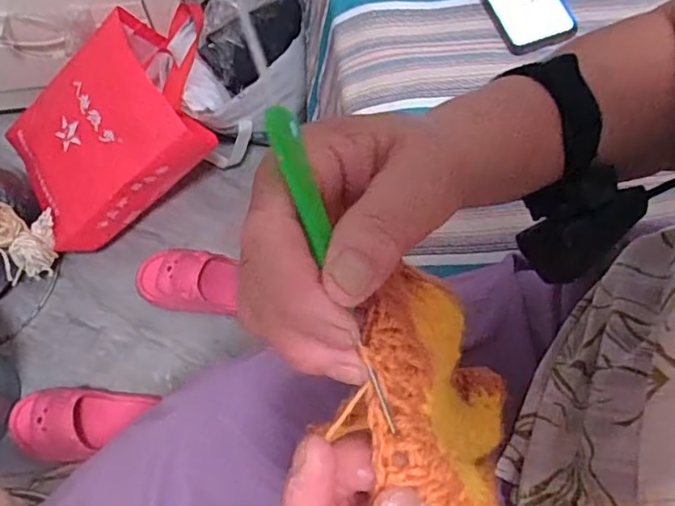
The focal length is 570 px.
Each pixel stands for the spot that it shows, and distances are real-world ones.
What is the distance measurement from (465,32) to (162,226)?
706 millimetres

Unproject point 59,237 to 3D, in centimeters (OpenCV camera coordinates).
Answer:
(-48.8, -2.8, 99.8)

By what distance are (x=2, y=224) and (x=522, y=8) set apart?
86.6 centimetres

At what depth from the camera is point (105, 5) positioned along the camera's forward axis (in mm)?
964

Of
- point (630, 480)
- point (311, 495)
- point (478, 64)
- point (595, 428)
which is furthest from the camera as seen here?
point (478, 64)

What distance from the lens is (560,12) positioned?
0.639 metres

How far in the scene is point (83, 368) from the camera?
1.004 meters

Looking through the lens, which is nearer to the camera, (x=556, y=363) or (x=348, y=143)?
(x=348, y=143)

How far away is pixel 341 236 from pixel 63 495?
0.497m

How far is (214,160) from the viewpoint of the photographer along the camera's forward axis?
114.1 cm

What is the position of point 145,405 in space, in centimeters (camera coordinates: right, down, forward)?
(-32.4, 25.6, 95.9)

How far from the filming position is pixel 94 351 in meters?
1.017

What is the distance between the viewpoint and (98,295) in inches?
41.77

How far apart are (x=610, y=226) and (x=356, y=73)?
1.229ft

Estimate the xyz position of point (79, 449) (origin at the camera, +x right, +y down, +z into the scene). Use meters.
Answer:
(-0.410, 0.313, 0.905)

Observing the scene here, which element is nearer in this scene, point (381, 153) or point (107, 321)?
point (381, 153)

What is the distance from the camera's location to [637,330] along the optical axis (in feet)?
1.169

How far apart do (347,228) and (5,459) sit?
3.317 ft

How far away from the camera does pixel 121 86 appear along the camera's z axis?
0.905 meters

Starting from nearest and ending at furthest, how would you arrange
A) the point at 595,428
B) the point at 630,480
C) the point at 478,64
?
the point at 630,480 < the point at 595,428 < the point at 478,64

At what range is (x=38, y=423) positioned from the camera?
2.952ft

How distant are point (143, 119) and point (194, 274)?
0.268 meters
